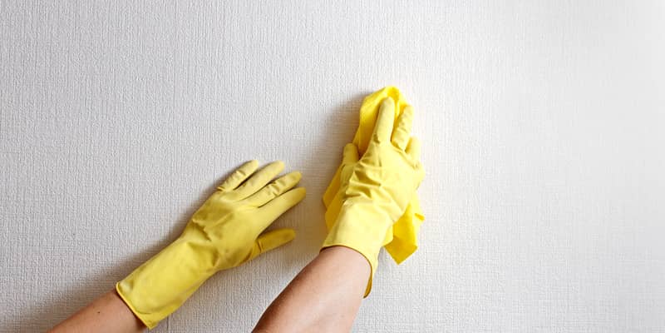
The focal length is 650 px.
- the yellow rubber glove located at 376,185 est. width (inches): 3.7
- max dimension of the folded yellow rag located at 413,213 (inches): 8.8
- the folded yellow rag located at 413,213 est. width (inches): 4.7
